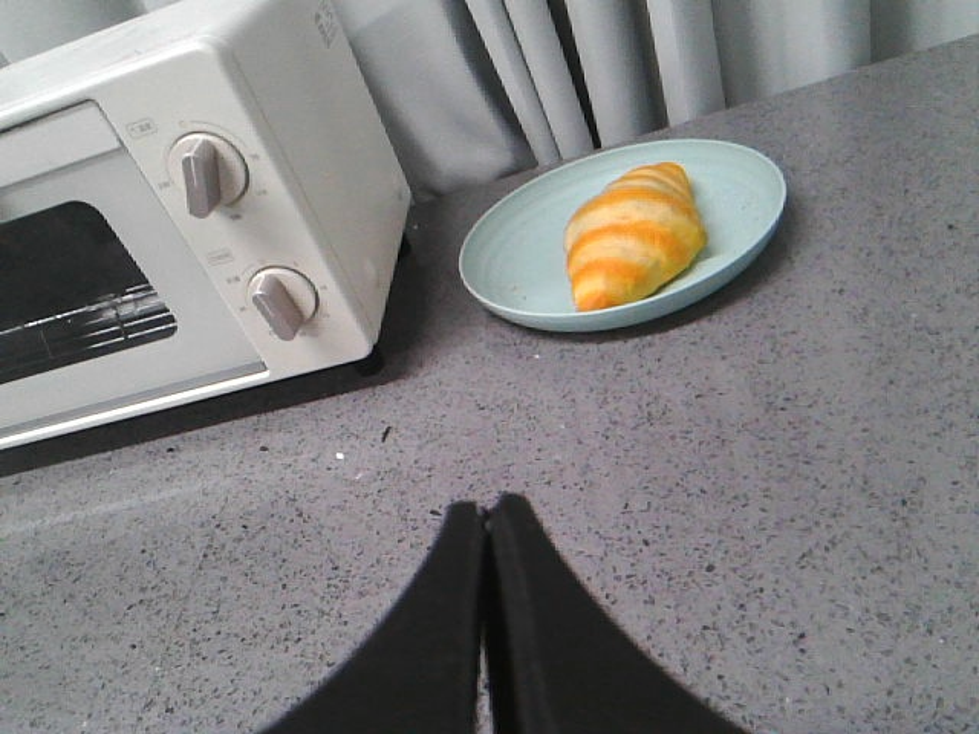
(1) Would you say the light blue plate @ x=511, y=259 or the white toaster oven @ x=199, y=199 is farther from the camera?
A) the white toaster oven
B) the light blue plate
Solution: B)
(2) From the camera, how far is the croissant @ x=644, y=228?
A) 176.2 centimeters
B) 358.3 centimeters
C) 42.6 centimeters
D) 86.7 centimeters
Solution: C)
